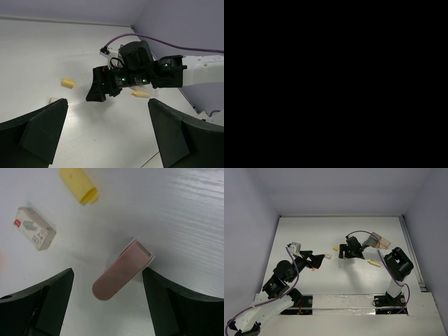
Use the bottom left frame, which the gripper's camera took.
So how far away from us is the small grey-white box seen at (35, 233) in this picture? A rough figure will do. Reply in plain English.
The estimated depth of the small grey-white box seen at (35, 233) from the camera is 17 cm.
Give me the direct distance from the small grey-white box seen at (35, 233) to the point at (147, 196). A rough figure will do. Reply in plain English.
Taking depth into account, the small grey-white box seen at (35, 233) and the point at (147, 196) are 14 cm apart.
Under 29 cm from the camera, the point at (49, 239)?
Yes
